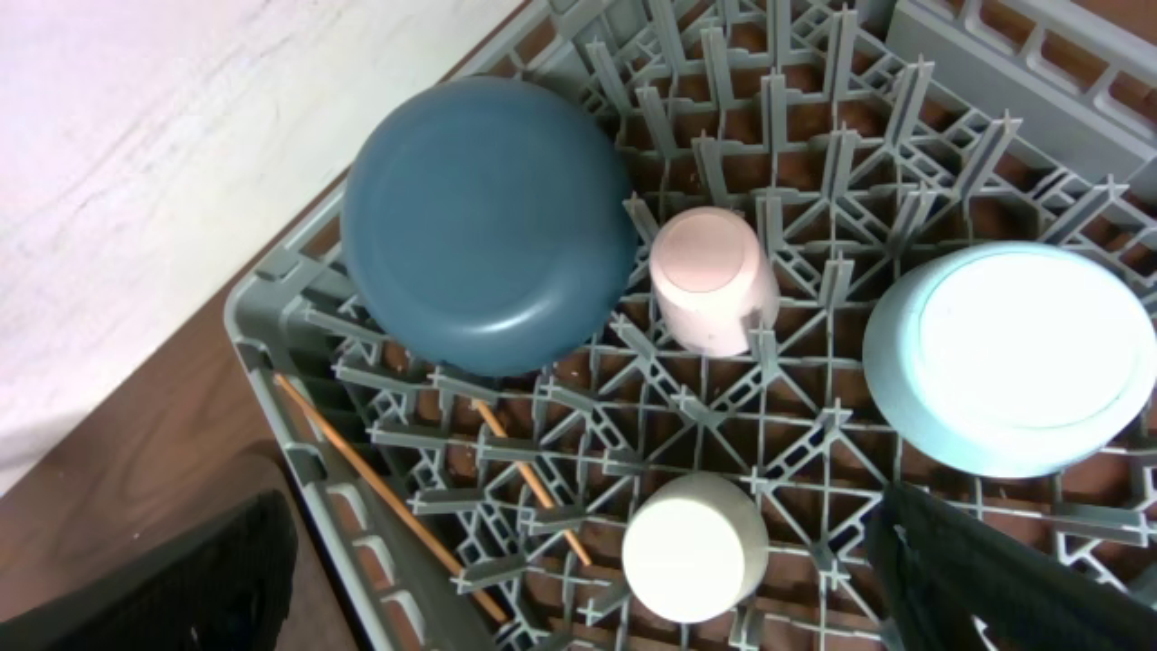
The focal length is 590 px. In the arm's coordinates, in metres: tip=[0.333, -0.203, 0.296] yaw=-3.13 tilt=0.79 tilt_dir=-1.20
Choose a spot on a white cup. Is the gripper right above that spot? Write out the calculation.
White cup: at (696, 534)
Going straight down, the gripper lands at: (716, 515)
Offset right in the picture ≈ -0.010 m
Offset up in the picture ≈ -0.009 m
Picture right, in the arm's axes = (cos(yaw), sin(yaw)) = (cos(-3.13), sin(-3.13)) = (-1.000, -0.012)
Picture up, in the arm's axes = (-sin(yaw), cos(yaw)) = (0.012, -1.000)
Move = offset right × picture right + offset up × picture up = -0.010 × (-1.000, -0.012) + (-0.009) × (0.012, -1.000) = (0.010, 0.009) m
Target = tip + move = (0.333, -0.203) + (0.010, 0.009) = (0.343, -0.194) m
Length of the move = √(0.010² + 0.009²) = 0.013 m
Lined up (within 0.02 m)? 0.013 < 0.02, so yes
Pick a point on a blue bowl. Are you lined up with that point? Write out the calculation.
Blue bowl: at (489, 232)
Going straight down, the gripper lands at: (716, 515)
Offset right in the picture ≈ -0.123 m
Offset up in the picture ≈ 0.159 m
Picture right, in the arm's axes = (cos(yaw), sin(yaw)) = (cos(-3.13), sin(-3.13)) = (-1.000, -0.012)
Picture up, in the arm's axes = (-sin(yaw), cos(yaw)) = (0.012, -1.000)
Move = offset right × picture right + offset up × picture up = -0.123 × (-1.000, -0.012) + 0.159 × (0.012, -1.000) = (0.125, -0.158) m
Target = tip + move = (0.333, -0.203) + (0.125, -0.158) = (0.458, -0.361) m
Length of the move = √(0.125² + (-0.158)²) = 0.201 m
Lined up (within 0.02 m)? 0.201 ≥ 0.02, so no
